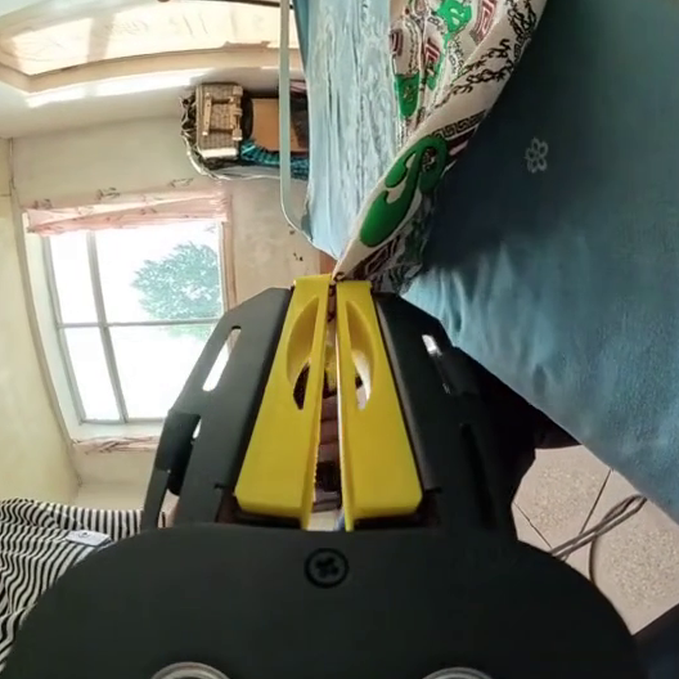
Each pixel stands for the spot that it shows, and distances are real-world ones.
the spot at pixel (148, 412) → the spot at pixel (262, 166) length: 4.11m.
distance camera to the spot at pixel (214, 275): 4.40m.
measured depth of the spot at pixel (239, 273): 4.27m.
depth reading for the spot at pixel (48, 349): 4.19m.
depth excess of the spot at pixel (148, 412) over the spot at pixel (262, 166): 1.96m.
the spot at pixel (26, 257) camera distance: 3.58m.
